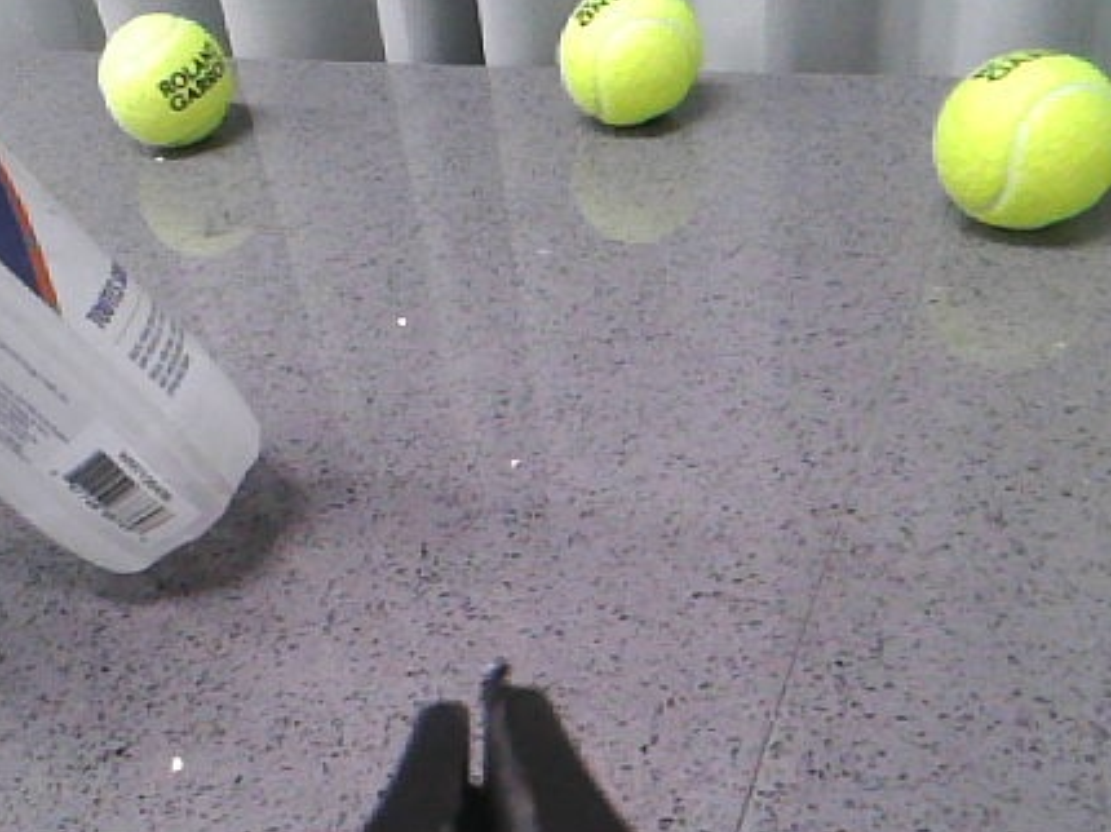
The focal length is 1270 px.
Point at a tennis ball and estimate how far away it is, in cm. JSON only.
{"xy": [1034, 125], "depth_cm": 45.8}
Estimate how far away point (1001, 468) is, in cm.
39.0
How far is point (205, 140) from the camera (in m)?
0.69
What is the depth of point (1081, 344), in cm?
43.4
